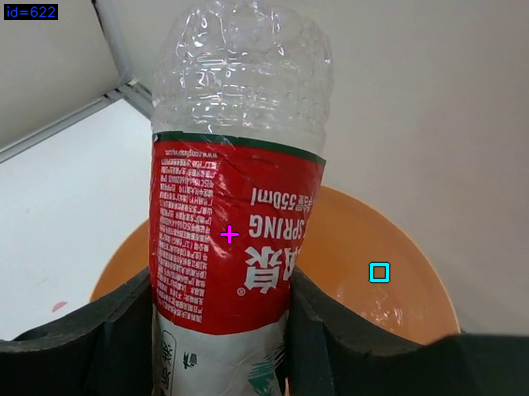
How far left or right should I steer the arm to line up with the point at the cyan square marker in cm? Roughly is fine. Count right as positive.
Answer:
12
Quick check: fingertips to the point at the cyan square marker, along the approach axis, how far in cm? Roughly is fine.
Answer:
8
